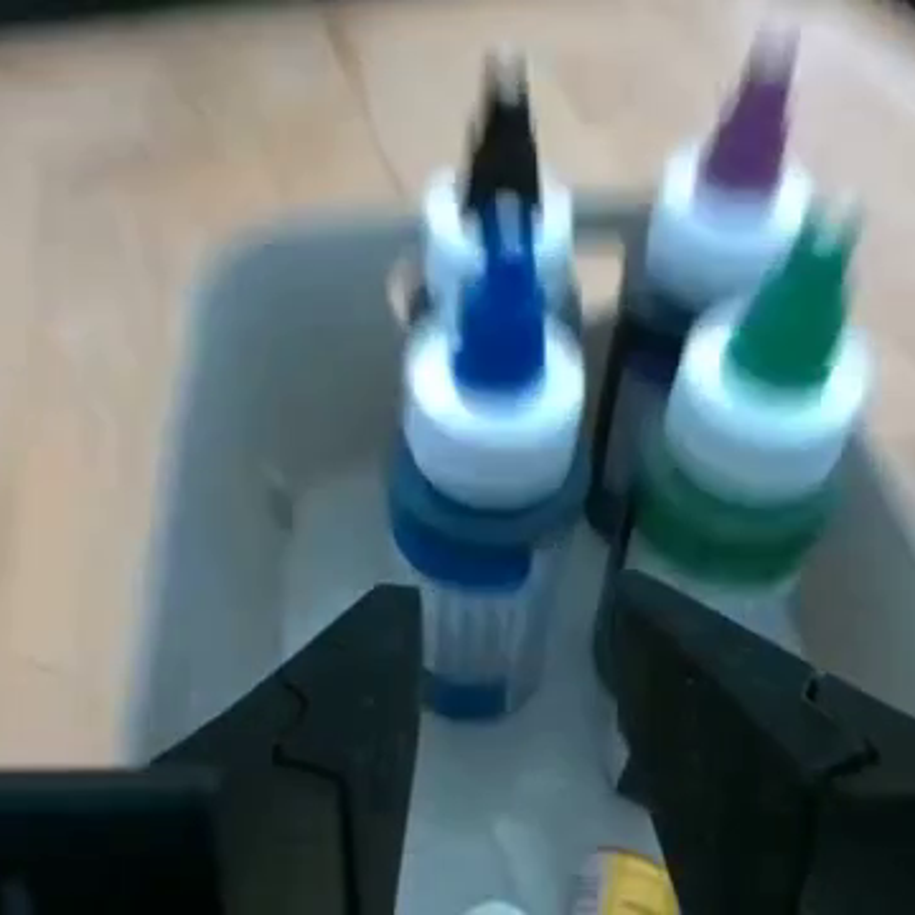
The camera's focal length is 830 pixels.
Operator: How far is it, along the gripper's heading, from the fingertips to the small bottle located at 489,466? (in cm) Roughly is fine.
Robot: 2 centimeters.
